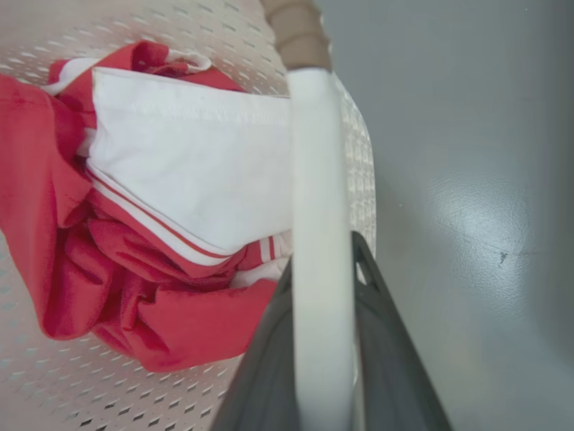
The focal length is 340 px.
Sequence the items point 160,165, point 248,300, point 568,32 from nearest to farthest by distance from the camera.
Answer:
point 160,165, point 248,300, point 568,32

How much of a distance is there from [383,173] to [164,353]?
9.86 inches

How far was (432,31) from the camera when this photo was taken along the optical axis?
316 mm

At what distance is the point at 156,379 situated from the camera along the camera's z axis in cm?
21.8

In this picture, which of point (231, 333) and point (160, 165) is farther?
point (231, 333)

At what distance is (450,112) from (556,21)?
11.8cm

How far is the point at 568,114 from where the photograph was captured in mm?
269

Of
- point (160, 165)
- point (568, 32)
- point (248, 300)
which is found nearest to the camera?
point (160, 165)

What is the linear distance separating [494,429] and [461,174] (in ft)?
0.801

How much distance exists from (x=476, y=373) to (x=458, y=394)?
28 mm

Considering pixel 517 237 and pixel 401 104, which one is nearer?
pixel 517 237

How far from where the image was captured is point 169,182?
6.29 inches

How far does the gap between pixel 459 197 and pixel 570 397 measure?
203mm

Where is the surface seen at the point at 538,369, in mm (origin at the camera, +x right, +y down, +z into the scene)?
(229, 141, 282)

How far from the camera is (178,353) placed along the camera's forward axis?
190mm

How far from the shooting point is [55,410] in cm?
20.2

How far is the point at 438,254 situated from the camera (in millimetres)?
316

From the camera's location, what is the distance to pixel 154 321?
185mm

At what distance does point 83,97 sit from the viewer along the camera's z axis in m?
0.168

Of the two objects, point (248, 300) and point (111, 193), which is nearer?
point (111, 193)

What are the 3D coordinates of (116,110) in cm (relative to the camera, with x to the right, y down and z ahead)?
(-7.1, -4.4, 14.7)

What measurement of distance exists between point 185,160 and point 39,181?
0.068m

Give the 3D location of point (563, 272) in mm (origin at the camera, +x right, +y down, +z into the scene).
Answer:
(245, 51, 273)
